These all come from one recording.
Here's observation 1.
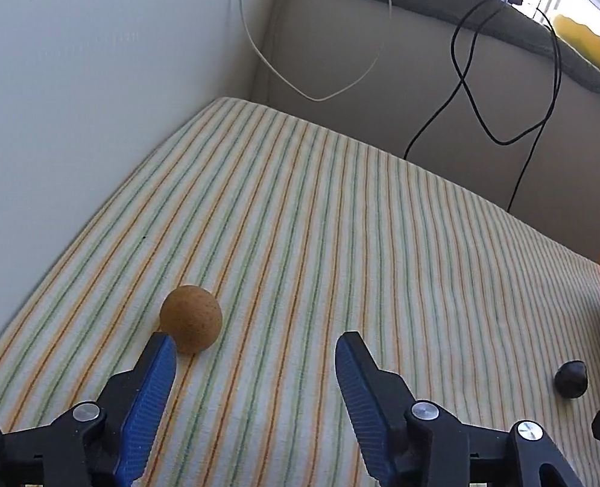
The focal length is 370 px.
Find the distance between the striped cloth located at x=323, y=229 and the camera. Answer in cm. 21.1 centimeters.
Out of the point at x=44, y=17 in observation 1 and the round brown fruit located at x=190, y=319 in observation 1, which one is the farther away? The round brown fruit located at x=190, y=319 in observation 1.
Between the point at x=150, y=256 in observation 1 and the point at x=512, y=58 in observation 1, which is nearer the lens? The point at x=150, y=256 in observation 1.
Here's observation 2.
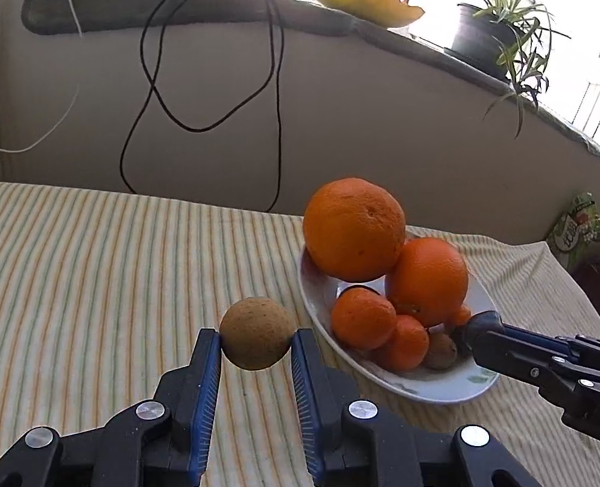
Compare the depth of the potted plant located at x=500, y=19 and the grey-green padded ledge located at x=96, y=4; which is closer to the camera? The grey-green padded ledge.
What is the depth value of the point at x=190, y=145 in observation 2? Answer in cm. 46.7 centimeters.
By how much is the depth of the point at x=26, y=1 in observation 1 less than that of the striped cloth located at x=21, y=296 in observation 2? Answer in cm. 11.9 centimeters.
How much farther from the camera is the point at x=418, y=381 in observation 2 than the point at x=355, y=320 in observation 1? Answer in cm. 4.2 centimeters.
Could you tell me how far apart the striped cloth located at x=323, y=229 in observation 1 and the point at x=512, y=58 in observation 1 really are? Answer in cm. 37.7 centimeters.
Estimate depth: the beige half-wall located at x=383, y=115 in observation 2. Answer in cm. 50.9 centimeters.
